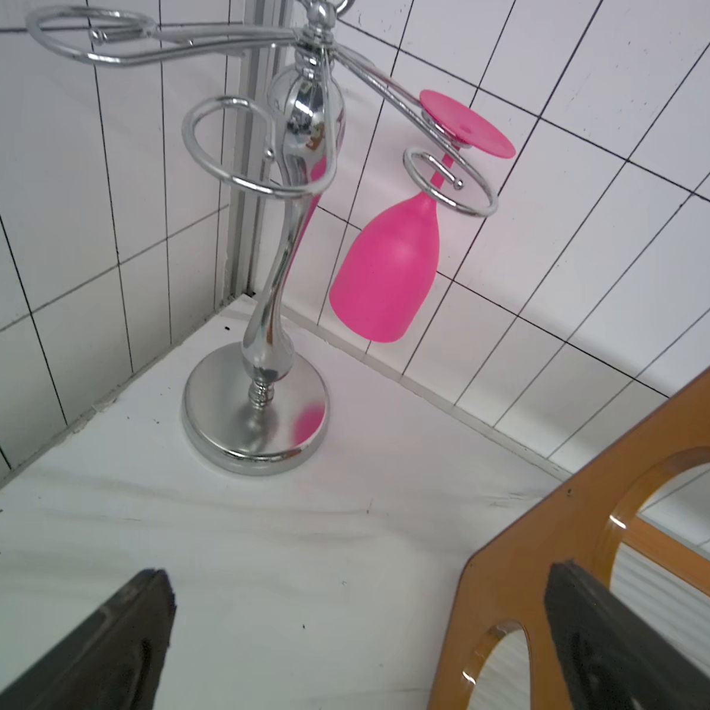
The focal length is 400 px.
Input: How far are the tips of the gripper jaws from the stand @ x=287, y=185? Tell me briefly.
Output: 0.227 metres from the fingertips.
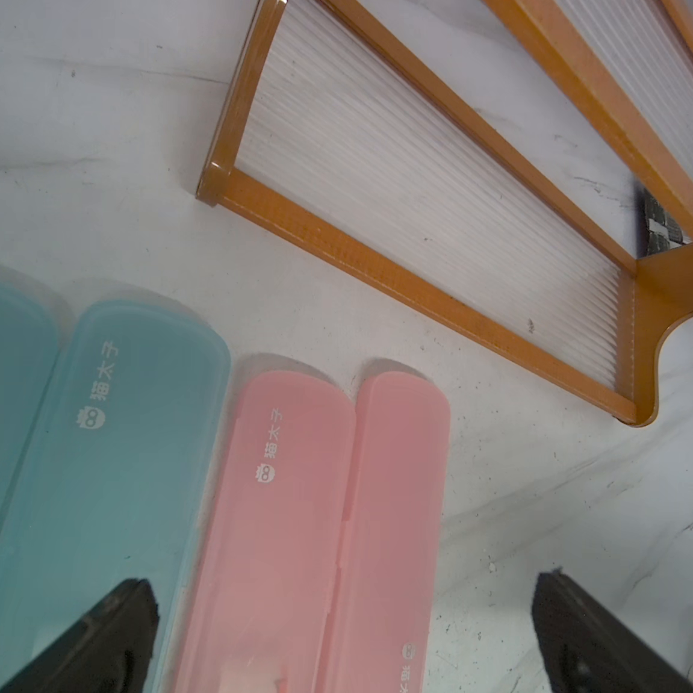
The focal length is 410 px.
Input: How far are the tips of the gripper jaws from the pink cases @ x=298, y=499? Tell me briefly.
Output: 0.137 metres from the fingertips.
